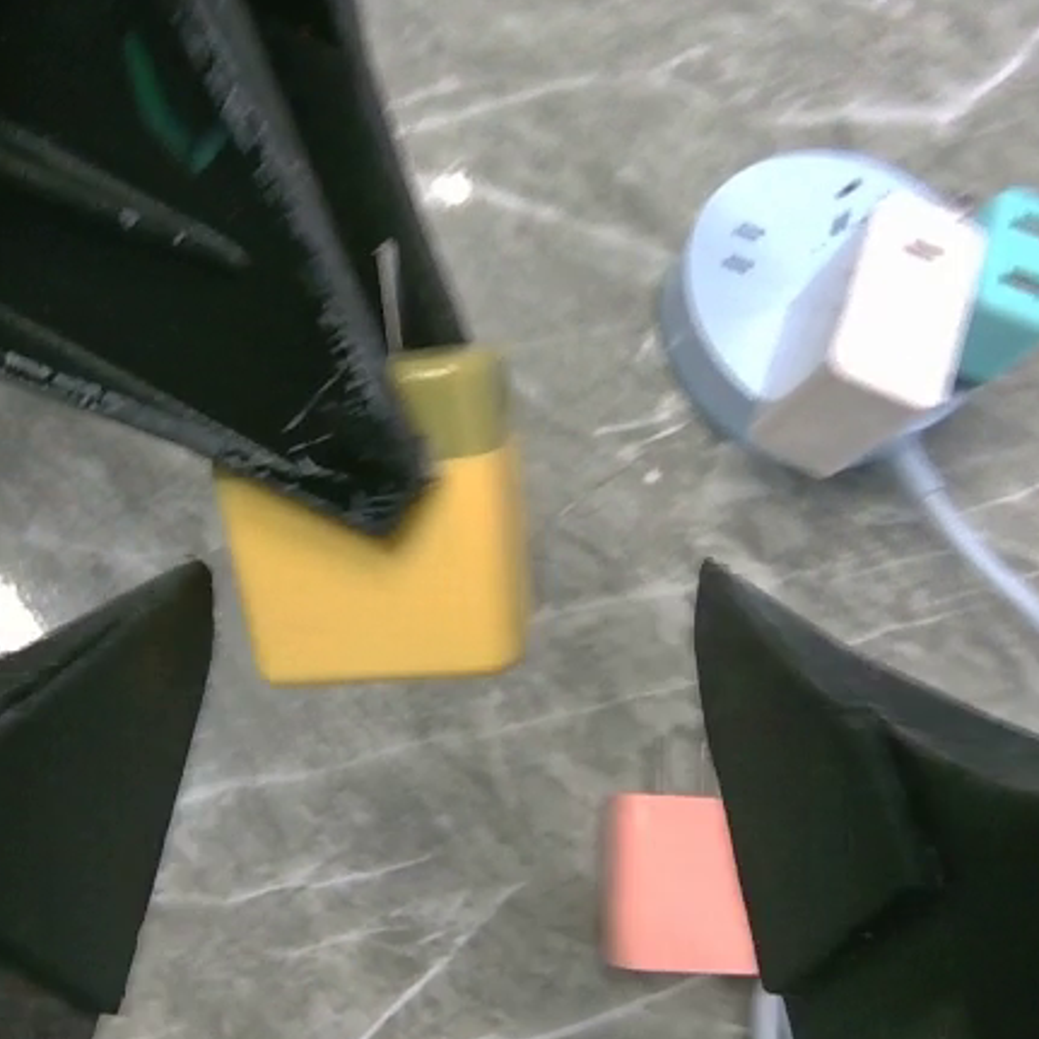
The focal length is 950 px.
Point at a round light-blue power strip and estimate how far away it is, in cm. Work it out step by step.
Location: (770, 225)
Edge pixels: (681, 383), (862, 155)
Span in the image = sqrt((862 - 681)**2 + (383 - 155)**2) = 291 px
Physical span ~ 9.8 cm
Depth = focal length * physical span / span in the image = 950 * 9.8 / 291 = 32.0 cm
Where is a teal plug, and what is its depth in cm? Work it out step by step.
Location: (1037, 235)
Edge pixels: (1015, 366), (1037, 191)
Span in the image = sqrt((1037 - 1015)**2 + (366 - 191)**2) = 176 px
Physical span ~ 4.8 cm
Depth = focal length * physical span / span in the image = 950 * 4.8 / 176 = 25.9 cm
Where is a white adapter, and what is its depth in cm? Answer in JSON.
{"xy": [873, 338], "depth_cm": 22.6}
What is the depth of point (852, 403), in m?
0.233
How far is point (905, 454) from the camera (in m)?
0.297
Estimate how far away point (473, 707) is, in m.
0.273
